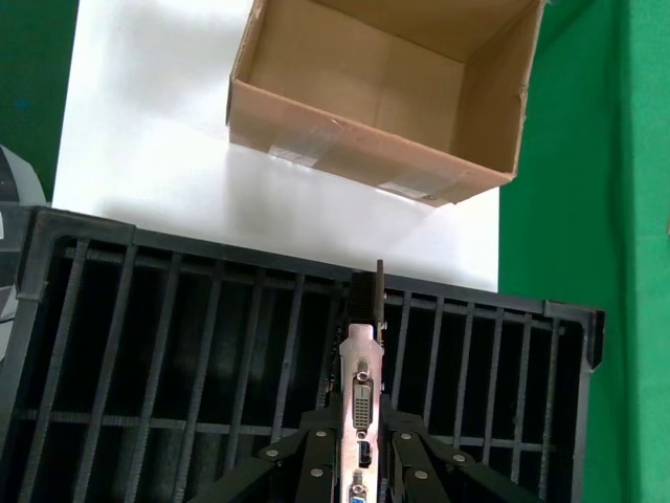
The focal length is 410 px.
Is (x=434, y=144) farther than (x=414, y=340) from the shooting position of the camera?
Yes

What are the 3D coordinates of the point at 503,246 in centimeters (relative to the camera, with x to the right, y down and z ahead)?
(40.6, -1.8, 100.1)

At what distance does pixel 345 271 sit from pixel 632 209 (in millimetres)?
634

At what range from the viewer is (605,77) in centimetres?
79.4

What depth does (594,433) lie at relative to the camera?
0.761 m

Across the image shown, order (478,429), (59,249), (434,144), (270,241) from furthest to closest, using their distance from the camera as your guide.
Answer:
(434,144)
(270,241)
(478,429)
(59,249)

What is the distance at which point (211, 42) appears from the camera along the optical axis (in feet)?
1.737

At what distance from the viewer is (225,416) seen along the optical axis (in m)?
0.390

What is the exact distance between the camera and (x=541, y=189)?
0.910 metres

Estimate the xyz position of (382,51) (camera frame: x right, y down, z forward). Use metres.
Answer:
(0.065, -0.289, 0.584)

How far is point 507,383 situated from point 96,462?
16.68 inches

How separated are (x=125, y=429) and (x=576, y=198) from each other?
868 millimetres

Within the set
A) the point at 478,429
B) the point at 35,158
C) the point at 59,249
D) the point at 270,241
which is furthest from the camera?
the point at 35,158

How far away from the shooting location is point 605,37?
801 millimetres

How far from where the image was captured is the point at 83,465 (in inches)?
13.47

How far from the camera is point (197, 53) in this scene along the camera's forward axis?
523 millimetres

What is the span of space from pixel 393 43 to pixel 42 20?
1.119 m

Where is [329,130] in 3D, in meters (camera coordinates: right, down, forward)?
(-0.008, -0.127, 0.422)

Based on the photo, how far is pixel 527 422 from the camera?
18.48 inches

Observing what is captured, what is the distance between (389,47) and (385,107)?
90mm

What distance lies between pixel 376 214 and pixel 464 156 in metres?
0.143

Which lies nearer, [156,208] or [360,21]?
[156,208]

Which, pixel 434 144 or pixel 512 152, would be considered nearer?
pixel 512 152
